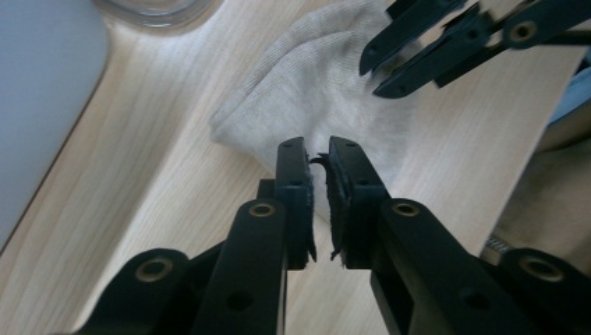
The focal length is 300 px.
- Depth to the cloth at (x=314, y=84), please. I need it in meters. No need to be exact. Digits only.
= 0.14
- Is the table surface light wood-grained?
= Yes, it is.
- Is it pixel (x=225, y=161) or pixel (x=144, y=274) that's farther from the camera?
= pixel (x=225, y=161)
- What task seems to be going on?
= Handling or folding a fabric item
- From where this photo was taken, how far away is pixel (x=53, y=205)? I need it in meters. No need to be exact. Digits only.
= 0.15
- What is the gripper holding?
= The gripper doesn't appear to be holding anything.
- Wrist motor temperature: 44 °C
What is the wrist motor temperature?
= The wrist motor temperature is 44 °C.
